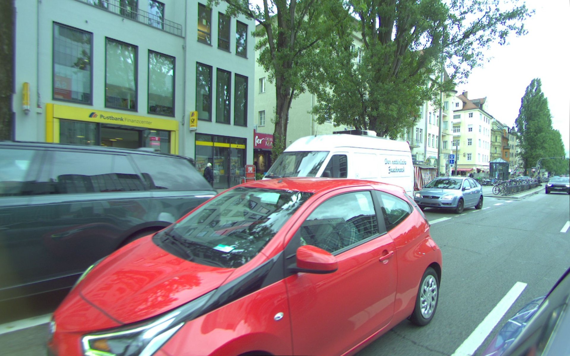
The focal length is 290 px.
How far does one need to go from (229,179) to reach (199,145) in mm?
3155

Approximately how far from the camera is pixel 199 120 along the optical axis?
61.1 feet

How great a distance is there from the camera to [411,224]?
9.06 m

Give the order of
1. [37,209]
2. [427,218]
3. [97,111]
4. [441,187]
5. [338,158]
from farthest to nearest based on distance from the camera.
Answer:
1. [97,111]
2. [441,187]
3. [427,218]
4. [338,158]
5. [37,209]

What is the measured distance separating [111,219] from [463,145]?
8927 centimetres

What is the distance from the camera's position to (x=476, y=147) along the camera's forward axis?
74.6 m

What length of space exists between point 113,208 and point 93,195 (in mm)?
237

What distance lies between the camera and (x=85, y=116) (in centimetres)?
1448

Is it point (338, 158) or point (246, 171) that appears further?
point (246, 171)

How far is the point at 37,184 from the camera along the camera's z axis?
2.97m

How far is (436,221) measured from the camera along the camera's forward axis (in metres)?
9.59

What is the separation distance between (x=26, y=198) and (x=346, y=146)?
226 inches

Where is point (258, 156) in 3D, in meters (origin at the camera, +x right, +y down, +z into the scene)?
(-2.13, -1.67, 28.00)

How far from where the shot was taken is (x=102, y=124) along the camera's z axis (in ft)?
49.3

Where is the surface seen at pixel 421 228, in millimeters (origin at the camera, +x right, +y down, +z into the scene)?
(3973, 1460, 8345)

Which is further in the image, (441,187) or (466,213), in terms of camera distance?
(441,187)

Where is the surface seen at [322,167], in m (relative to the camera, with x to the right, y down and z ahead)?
(0.89, -0.16, 6.39)

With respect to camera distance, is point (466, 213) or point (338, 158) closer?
point (338, 158)

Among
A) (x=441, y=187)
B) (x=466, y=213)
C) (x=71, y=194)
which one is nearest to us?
(x=71, y=194)

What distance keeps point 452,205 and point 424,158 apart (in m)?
42.2

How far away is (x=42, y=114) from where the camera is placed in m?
13.5

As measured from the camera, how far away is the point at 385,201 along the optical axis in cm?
797

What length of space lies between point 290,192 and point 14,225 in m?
2.61
